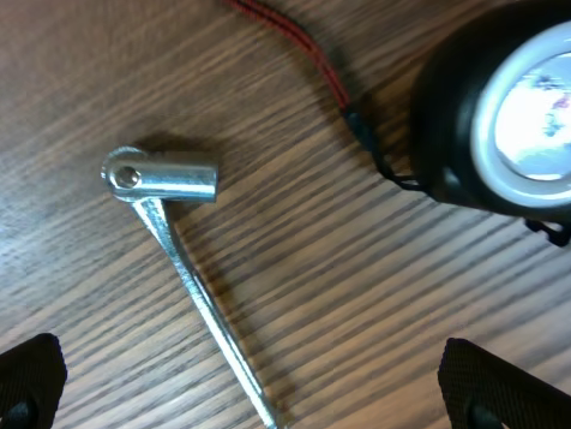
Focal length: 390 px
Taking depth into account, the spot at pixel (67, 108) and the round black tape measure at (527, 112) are 130 millimeters apart.
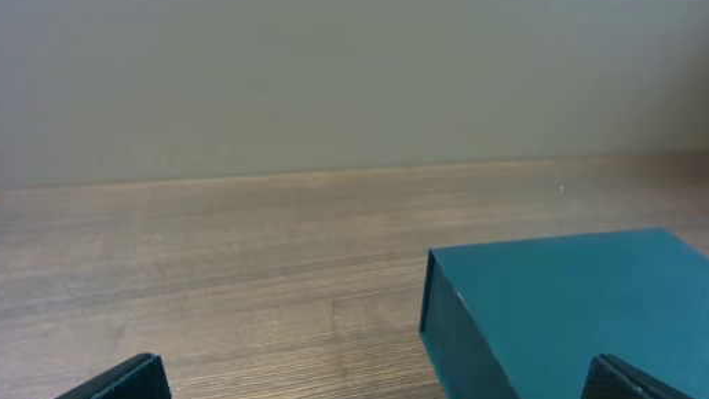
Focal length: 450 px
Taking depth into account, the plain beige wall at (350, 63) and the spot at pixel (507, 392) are 466 millimeters apart.
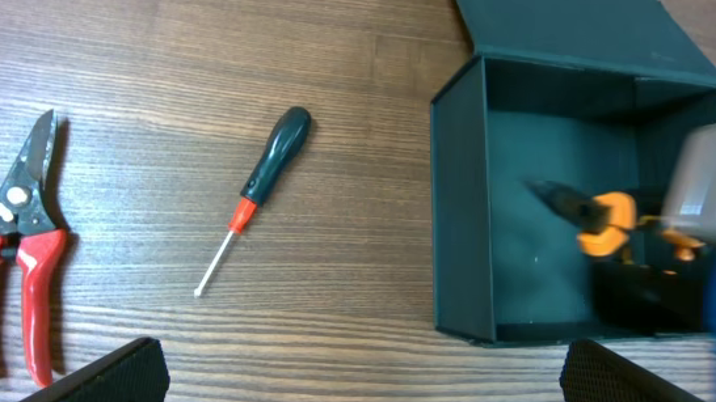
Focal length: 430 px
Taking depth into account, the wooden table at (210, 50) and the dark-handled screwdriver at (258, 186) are 112 millimeters apart.
